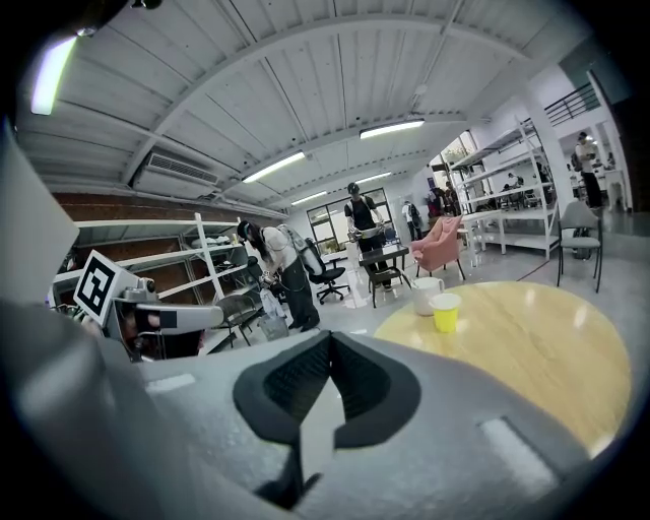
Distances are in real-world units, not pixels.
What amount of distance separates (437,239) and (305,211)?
3.98 m

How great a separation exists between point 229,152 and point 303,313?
2820 millimetres

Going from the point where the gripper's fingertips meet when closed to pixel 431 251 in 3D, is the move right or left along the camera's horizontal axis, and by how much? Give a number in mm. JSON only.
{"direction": "right", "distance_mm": 1333}

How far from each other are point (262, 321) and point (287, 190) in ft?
13.37

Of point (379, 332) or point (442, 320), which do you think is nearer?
point (442, 320)

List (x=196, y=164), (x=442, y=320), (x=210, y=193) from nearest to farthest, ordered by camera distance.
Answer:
(x=442, y=320) → (x=196, y=164) → (x=210, y=193)

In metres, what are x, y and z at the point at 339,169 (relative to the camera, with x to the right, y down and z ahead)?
(0.330, -2.548, 4.166)

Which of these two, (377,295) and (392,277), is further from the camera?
(377,295)

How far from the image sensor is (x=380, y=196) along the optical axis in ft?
16.30

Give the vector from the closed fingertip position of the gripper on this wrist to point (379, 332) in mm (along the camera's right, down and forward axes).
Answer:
(153, 166, 298)

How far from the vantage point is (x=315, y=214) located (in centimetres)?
503.5

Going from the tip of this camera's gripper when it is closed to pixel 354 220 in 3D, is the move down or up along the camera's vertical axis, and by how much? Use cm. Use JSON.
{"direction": "up", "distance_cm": 61.6}

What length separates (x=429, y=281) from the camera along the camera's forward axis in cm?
41.5

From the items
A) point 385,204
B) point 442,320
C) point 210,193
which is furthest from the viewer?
point 385,204

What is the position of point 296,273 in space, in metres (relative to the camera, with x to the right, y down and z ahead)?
(-0.389, 0.212, 1.829)

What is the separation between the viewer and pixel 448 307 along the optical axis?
28.4 centimetres

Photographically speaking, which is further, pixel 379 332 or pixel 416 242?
pixel 416 242

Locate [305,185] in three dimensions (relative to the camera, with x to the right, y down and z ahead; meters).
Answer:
(-0.724, -2.210, 4.544)

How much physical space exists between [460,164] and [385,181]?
108.17 inches

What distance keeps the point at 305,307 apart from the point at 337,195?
4020 mm

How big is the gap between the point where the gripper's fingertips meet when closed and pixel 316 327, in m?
2.06

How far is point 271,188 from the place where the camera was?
13.379 ft

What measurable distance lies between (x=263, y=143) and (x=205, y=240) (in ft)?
6.09

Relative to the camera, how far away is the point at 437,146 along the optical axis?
3.39m

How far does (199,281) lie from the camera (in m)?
1.81

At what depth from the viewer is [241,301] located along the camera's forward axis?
216.7 centimetres

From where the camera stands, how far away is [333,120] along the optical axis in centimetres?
209.4
